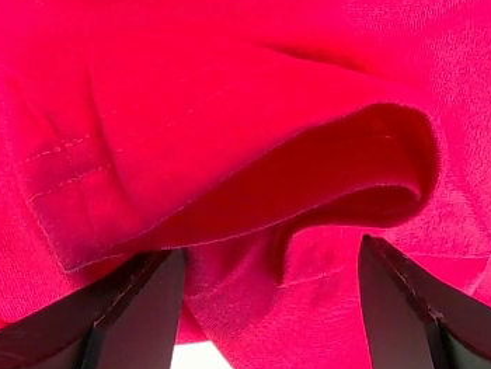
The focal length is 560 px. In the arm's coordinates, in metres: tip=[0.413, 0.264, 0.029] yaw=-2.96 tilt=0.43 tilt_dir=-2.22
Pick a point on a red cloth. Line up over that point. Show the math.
Red cloth: at (288, 164)
Spot straight below the gripper: (258, 225)
Gap right in the image ≈ 0.003 m
Gap up in the image ≈ 0.030 m
Image right, in the arm's axes = (cos(yaw), sin(yaw)) = (cos(-2.96), sin(-2.96)) = (-0.984, -0.181)
Image up, in the arm's axes = (-sin(yaw), cos(yaw)) = (0.181, -0.984)
Move = gap right · image right + gap up · image up = 0.003 · (-0.984, -0.181) + 0.030 · (0.181, -0.984) = (0.002, -0.030) m
Target = tip + move = (0.413, 0.264) + (0.002, -0.030) = (0.415, 0.234) m
Distance to move = √(0.002² + (-0.030)²) = 0.030 m
Lined up before the move (within 0.02 m)? 0.030 ≥ 0.02, so no
